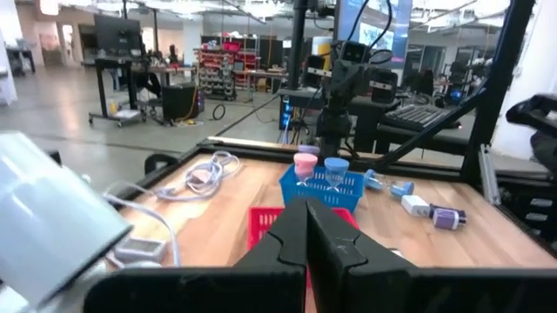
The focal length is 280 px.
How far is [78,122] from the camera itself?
3960mm

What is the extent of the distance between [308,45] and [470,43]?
390.5 centimetres

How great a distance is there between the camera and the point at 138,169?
2673 mm

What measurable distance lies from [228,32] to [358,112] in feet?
14.510

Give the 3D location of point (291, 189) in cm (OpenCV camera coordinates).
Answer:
(1.8, 5.6, 50.9)

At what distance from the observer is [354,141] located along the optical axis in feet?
3.501

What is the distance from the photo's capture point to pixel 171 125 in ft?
13.520

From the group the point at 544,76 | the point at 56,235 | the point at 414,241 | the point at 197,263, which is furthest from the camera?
the point at 544,76

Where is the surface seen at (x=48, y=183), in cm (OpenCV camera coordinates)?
(-22.2, 2.4, 26.6)

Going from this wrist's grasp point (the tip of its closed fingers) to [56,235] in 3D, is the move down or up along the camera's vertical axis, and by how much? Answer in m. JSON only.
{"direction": "down", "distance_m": 0.050}

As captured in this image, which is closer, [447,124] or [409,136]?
[447,124]

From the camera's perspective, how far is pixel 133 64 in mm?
3705

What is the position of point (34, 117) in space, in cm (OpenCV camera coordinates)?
(-357.0, -59.9, 403.4)

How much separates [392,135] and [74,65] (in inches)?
234.85

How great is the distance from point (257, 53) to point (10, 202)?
16.142 feet

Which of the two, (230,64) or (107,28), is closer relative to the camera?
(107,28)

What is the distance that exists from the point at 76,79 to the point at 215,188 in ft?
20.165

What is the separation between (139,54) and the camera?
3.723 meters

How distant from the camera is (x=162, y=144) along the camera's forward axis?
3.329 m

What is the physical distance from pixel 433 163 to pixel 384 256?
0.852 m

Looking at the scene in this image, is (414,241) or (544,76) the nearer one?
(414,241)

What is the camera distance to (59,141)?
320.7cm

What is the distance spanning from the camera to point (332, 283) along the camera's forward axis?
70 mm

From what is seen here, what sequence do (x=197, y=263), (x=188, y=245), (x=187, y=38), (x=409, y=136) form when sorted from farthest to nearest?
(x=187, y=38) → (x=409, y=136) → (x=188, y=245) → (x=197, y=263)

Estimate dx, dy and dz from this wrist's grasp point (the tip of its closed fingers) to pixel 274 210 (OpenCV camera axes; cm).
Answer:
(-2.0, 5.8, 31.1)

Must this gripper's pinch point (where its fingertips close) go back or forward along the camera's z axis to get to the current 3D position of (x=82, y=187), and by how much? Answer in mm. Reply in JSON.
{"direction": "forward", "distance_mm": 185}

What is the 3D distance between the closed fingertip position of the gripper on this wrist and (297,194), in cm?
40.1
